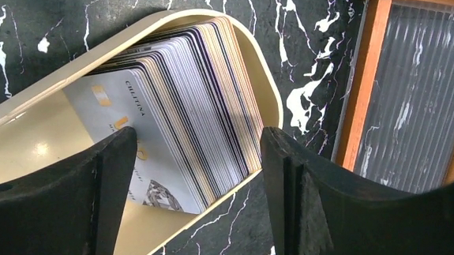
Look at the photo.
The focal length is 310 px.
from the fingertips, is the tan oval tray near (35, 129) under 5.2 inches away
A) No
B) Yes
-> B
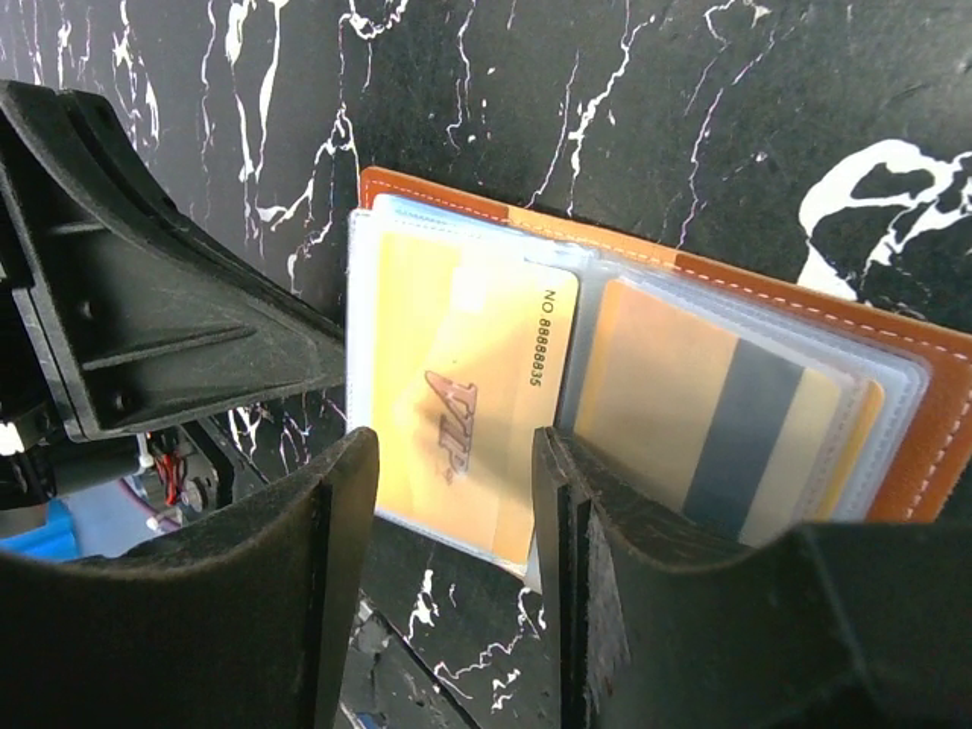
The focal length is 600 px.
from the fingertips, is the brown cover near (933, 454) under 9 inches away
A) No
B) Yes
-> B
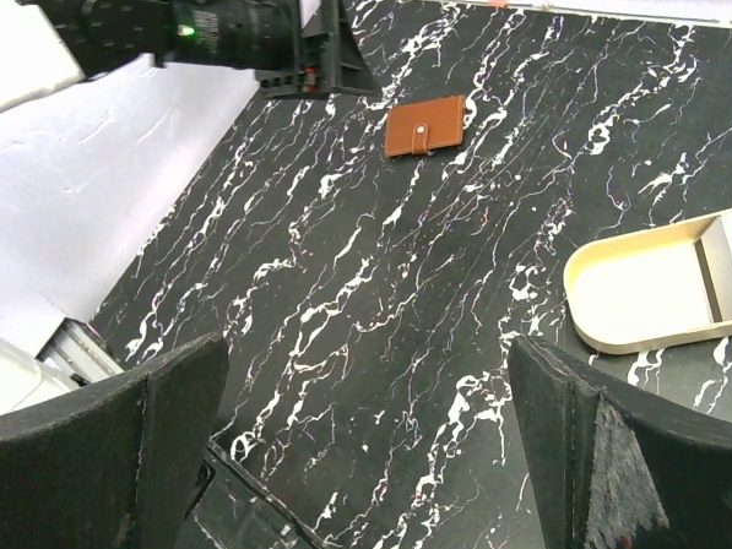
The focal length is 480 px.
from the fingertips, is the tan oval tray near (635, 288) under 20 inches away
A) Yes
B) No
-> A
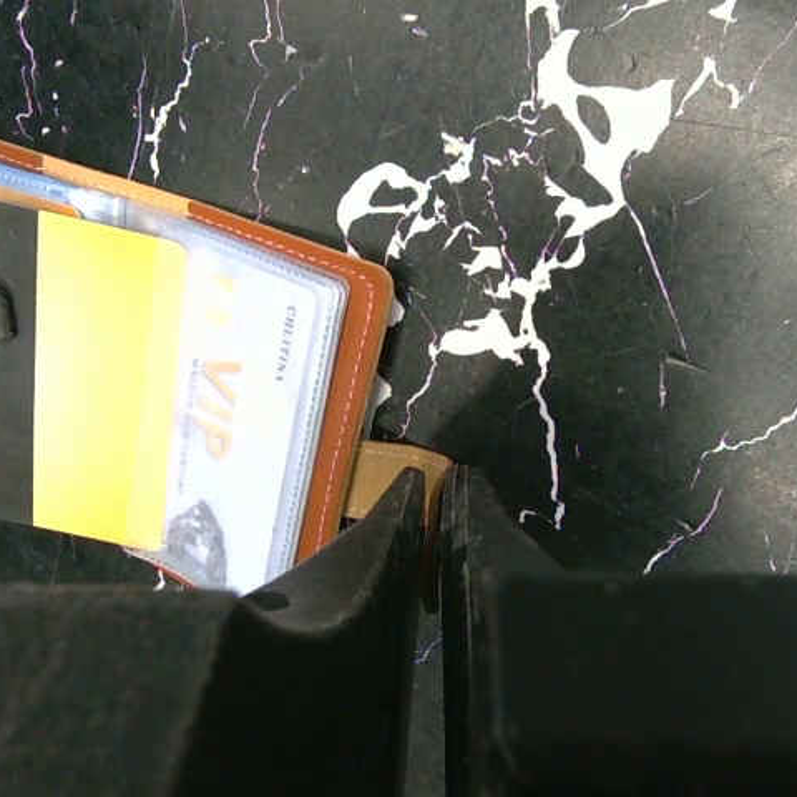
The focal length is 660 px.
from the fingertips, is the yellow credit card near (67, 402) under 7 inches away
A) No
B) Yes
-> B
